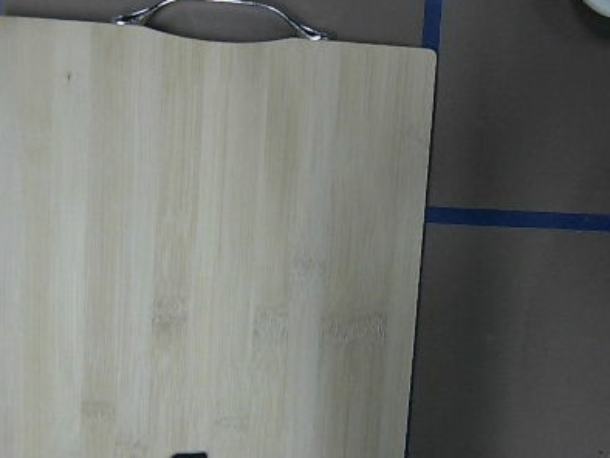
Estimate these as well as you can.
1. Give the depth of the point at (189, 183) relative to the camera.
Roughly 39.8 cm from the viewpoint.
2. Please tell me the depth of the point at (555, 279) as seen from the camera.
Roughly 41.5 cm from the viewpoint.
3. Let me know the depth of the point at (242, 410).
Looks like 42.0 cm.
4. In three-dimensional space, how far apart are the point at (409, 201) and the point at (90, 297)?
18.5 cm or so.
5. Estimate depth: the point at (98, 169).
39.8 cm from the camera.
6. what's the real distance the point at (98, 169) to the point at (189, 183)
About 4.9 cm, straight-line.
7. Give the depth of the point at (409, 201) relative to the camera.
Maybe 39.9 cm.
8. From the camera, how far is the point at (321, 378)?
Looks like 41.6 cm.
